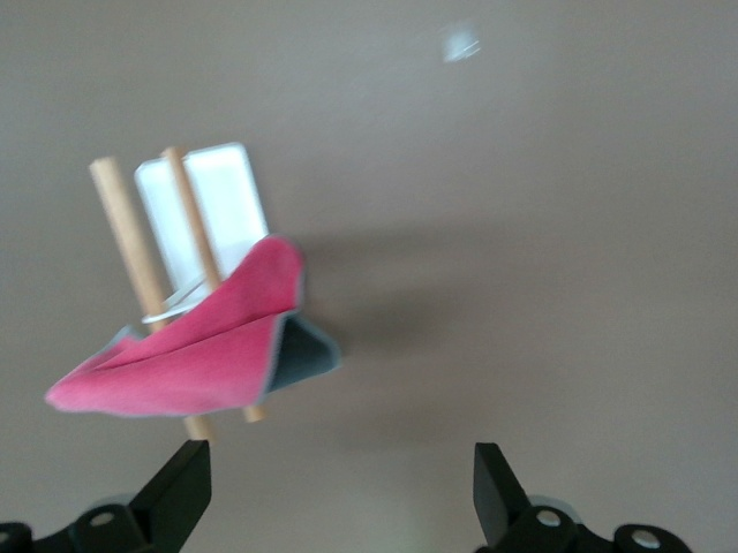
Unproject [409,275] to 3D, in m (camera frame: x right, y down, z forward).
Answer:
(0.040, -0.006, 0.476)

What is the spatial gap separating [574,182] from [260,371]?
1.167 feet

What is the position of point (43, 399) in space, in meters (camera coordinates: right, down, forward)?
(-0.372, 0.133, 0.501)

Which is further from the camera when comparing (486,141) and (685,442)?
(685,442)

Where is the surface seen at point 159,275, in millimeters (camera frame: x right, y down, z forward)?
(-223, -6, 465)

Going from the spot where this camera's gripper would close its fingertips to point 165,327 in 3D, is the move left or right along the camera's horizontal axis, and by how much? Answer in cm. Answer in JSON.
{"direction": "left", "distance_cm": 15.1}

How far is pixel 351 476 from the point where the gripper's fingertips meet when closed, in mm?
422

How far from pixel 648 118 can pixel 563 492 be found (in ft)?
1.478

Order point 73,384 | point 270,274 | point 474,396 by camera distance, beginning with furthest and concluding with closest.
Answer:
point 474,396 → point 270,274 → point 73,384

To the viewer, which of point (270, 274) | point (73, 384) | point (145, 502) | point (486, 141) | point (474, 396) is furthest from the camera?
point (474, 396)

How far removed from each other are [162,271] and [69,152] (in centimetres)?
14.0

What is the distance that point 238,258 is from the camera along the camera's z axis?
0.460 meters

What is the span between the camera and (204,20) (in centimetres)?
40.0

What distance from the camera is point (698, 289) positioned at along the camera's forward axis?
0.492 metres

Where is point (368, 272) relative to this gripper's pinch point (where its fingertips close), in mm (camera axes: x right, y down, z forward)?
(6, -72, 309)

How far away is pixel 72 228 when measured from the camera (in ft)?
1.470

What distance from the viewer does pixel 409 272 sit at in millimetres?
475

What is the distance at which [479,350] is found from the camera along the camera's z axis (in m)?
0.503

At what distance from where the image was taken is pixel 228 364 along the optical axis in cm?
33.4

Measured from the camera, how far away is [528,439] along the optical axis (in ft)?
1.772

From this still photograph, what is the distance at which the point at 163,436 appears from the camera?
521 millimetres

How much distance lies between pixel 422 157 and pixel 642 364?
0.352 meters

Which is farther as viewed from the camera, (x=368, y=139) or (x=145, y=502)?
(x=368, y=139)

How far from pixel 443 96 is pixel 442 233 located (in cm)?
13.3

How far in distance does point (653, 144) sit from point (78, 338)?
63.4 cm

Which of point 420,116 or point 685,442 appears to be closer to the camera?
point 420,116

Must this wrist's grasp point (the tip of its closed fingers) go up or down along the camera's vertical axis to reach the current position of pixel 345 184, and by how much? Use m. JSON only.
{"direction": "up", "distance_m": 0.159}
